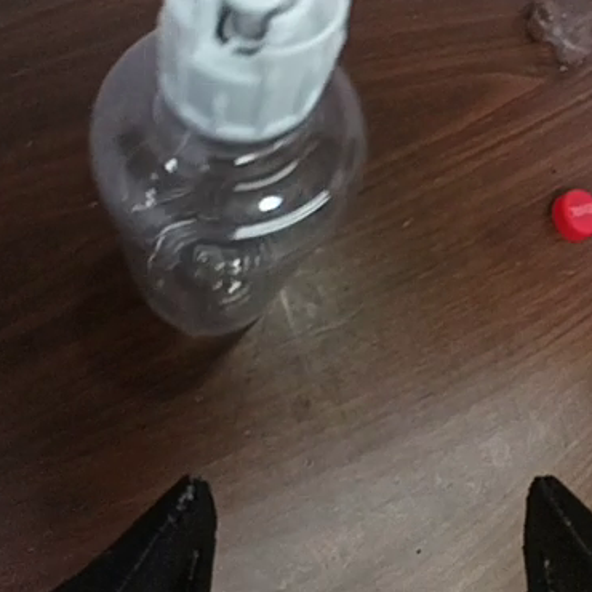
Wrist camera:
Compared with the fingertips, the red cap at (576, 210) sits off to the side by 12.4 centimeters right.
Looking down the gripper's axis, the fingertips are behind the red cap at (576, 210) by 22.2 centimeters.
